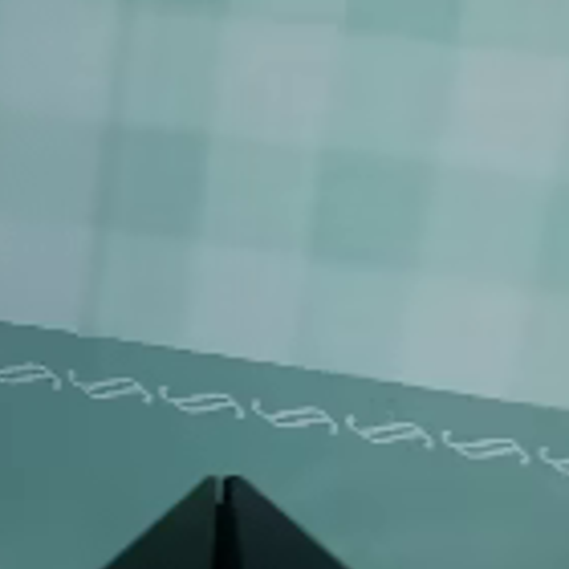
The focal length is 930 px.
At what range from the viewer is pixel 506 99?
346mm

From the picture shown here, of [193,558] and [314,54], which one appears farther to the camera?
[314,54]

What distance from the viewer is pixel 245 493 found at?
0.598 feet

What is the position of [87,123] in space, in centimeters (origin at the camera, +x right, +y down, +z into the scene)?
(-7.5, -6.1, 35.1)

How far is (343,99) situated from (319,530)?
168 mm

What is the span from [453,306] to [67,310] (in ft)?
0.487

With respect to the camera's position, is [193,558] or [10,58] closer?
[193,558]

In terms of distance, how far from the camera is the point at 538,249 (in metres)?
0.353

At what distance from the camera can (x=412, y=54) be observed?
1.127ft

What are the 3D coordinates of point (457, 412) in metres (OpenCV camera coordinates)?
(0.066, 0.050, 0.364)

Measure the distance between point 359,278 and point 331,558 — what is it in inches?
8.37

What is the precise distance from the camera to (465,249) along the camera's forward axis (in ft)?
1.159

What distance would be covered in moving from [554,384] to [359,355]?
2.90 inches

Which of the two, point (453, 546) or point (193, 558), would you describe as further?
point (453, 546)

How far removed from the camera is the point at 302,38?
34.4 centimetres

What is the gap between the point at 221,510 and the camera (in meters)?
0.173

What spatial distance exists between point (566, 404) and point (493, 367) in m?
0.031

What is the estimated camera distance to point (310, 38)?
0.344 m

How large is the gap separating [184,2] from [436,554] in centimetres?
23.4

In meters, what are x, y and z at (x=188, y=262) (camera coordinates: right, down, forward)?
(-0.037, -0.009, 0.357)

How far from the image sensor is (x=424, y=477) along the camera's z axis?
368 mm
